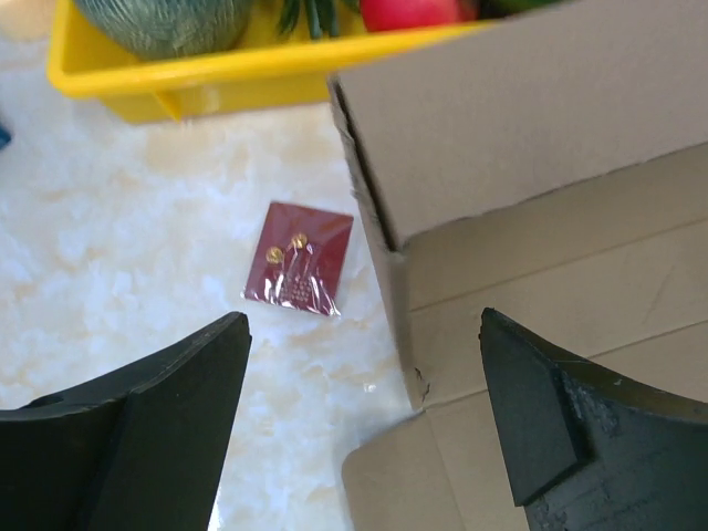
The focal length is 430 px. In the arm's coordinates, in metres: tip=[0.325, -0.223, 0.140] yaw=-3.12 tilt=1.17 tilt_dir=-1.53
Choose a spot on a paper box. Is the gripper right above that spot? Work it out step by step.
Paper box: at (527, 155)
Where the gripper would land: (375, 357)
Gap right in the picture: about 0.042 m
Gap up in the picture: about 0.026 m
Picture right, in the arm's axes = (cos(yaw), sin(yaw)) = (cos(-3.12), sin(-3.12)) = (-1.000, -0.022)
Picture up, in the arm's axes = (-sin(yaw), cos(yaw)) = (0.022, -1.000)
Move = gap right * picture right + gap up * picture up = 0.042 * (-1.000, -0.022) + 0.026 * (0.022, -1.000) = (-0.041, -0.027) m
Target = tip + move = (0.325, -0.223) + (-0.041, -0.027) = (0.284, -0.250) m
Length of the move = sqrt((-0.041)^2 + (-0.027)^2) = 0.049 m
Lined up (within 0.02 m)? 0.049 >= 0.02, so no
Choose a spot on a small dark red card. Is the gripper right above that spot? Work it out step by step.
Small dark red card: at (299, 260)
Where the gripper would land: (375, 357)
Gap right in the picture: about -0.049 m
Gap up in the picture: about 0.062 m
Picture right, in the arm's axes = (cos(yaw), sin(yaw)) = (cos(-3.12), sin(-3.12)) = (-1.000, -0.022)
Picture up, in the arm's axes = (-sin(yaw), cos(yaw)) = (0.022, -1.000)
Move = gap right * picture right + gap up * picture up = -0.049 * (-1.000, -0.022) + 0.062 * (0.022, -1.000) = (0.050, -0.061) m
Target = tip + move = (0.325, -0.223) + (0.050, -0.061) = (0.375, -0.284) m
Length of the move = sqrt(0.050^2 + (-0.061)^2) = 0.079 m
Lined up (within 0.02 m)? 0.079 >= 0.02, so no
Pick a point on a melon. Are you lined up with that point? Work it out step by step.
Melon: at (153, 28)
Where the gripper would land: (375, 357)
Gap right in the picture: about -0.130 m
Gap up in the picture: about 0.189 m
Picture right, in the arm's axes = (cos(yaw), sin(yaw)) = (cos(-3.12), sin(-3.12)) = (-1.000, -0.022)
Picture up, in the arm's axes = (-sin(yaw), cos(yaw)) = (0.022, -1.000)
Move = gap right * picture right + gap up * picture up = -0.130 * (-1.000, -0.022) + 0.189 * (0.022, -1.000) = (0.134, -0.186) m
Target = tip + move = (0.325, -0.223) + (0.134, -0.186) = (0.459, -0.409) m
Length of the move = sqrt(0.134^2 + (-0.186)^2) = 0.229 m
Lined up (within 0.02 m)? 0.229 >= 0.02, so no
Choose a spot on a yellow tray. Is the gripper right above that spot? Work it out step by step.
Yellow tray: at (271, 71)
Where the gripper would land: (375, 357)
Gap right in the picture: about -0.059 m
Gap up in the picture: about 0.166 m
Picture right, in the arm's axes = (cos(yaw), sin(yaw)) = (cos(-3.12), sin(-3.12)) = (-1.000, -0.022)
Picture up, in the arm's axes = (-sin(yaw), cos(yaw)) = (0.022, -1.000)
Move = gap right * picture right + gap up * picture up = -0.059 * (-1.000, -0.022) + 0.166 * (0.022, -1.000) = (0.063, -0.165) m
Target = tip + move = (0.325, -0.223) + (0.063, -0.165) = (0.388, -0.388) m
Length of the move = sqrt(0.063^2 + (-0.165)^2) = 0.177 m
Lined up (within 0.02 m)? 0.177 >= 0.02, so no
